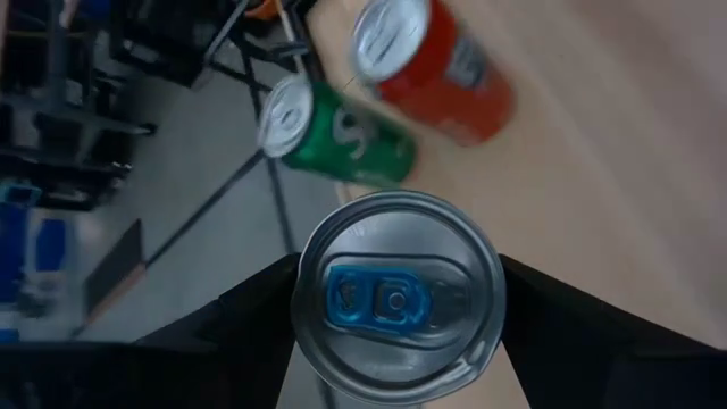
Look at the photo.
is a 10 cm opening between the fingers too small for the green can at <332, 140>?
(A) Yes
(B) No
(B) No

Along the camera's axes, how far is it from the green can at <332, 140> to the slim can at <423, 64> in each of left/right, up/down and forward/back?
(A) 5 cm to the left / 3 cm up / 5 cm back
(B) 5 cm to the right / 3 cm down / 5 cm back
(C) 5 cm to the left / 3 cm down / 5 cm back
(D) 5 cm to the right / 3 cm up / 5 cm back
(D) 5 cm to the right / 3 cm up / 5 cm back

